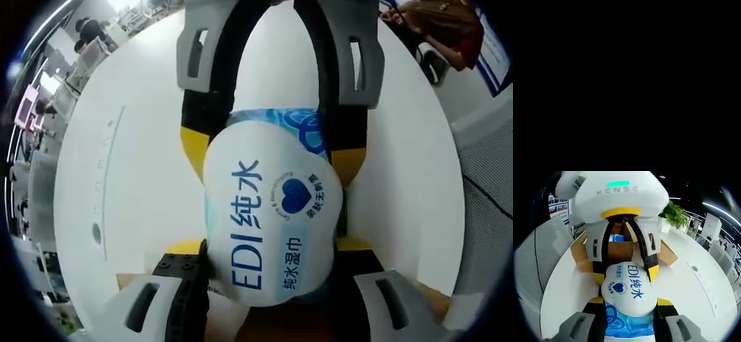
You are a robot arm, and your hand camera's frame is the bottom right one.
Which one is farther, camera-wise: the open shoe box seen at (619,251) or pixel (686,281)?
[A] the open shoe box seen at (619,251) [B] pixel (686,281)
[B] pixel (686,281)
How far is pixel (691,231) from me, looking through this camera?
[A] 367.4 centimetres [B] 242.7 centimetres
[A] 367.4 centimetres
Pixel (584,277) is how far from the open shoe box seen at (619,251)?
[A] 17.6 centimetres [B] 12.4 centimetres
[B] 12.4 centimetres
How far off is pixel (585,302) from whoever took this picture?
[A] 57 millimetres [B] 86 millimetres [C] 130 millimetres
[C] 130 millimetres
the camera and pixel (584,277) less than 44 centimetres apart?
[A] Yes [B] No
[A] Yes
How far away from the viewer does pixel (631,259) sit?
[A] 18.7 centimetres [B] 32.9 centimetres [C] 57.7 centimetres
[A] 18.7 centimetres
